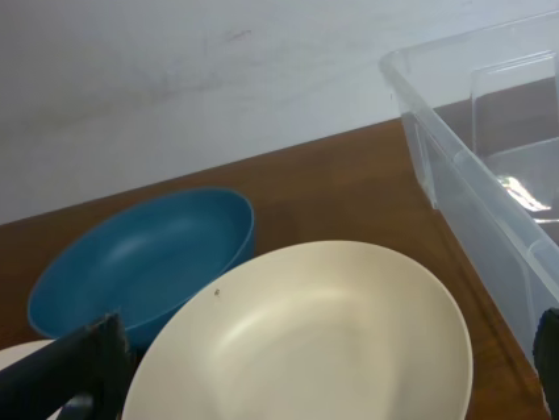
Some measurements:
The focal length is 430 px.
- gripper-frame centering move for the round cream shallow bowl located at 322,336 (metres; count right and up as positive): (-0.01, -0.17)
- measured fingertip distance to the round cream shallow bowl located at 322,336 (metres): 0.23
